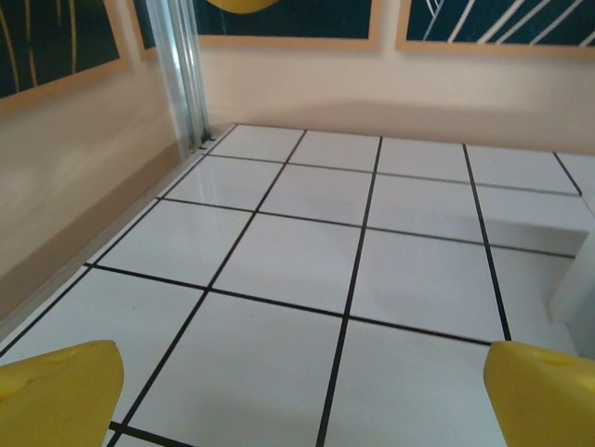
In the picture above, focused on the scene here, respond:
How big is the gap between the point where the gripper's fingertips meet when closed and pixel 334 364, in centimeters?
13.0

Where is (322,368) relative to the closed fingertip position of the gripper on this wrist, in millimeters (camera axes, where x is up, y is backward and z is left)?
(-48, -118, -14)

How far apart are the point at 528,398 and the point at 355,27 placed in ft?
1.41

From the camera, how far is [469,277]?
26.8cm

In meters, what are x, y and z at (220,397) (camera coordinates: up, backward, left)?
(-0.093, -0.198, 0.041)

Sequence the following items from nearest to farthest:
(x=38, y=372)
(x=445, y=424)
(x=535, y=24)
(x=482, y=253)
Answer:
(x=38, y=372) → (x=445, y=424) → (x=482, y=253) → (x=535, y=24)

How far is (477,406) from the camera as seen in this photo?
19.1 cm

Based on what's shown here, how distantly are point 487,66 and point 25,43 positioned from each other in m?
0.45

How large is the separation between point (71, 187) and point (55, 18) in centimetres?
14.6

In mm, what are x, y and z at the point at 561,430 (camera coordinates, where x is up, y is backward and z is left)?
(-38, -68, -49)

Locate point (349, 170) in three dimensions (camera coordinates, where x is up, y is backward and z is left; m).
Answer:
(0.060, -0.401, -0.058)

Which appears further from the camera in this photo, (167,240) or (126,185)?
(126,185)

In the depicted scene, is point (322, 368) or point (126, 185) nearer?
point (322, 368)

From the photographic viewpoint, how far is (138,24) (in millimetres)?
412

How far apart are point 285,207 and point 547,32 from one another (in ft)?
1.06

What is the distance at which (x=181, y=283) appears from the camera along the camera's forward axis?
269mm

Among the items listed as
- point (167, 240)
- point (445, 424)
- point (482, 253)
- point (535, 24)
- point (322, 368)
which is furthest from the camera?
point (535, 24)

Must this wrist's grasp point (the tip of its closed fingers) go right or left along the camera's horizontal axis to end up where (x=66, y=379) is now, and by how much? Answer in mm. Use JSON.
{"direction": "left", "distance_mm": 48}

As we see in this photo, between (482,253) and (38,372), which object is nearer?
(38,372)

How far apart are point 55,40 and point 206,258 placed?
0.23 metres

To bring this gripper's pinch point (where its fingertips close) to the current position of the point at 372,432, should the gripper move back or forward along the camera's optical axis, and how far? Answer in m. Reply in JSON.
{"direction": "forward", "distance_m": 0.088}

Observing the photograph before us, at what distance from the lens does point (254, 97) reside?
49.4 cm

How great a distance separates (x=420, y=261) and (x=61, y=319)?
258mm

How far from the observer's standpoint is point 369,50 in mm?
426

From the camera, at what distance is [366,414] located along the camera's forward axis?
0.621ft

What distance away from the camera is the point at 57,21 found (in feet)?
1.04

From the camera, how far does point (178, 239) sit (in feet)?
1.01
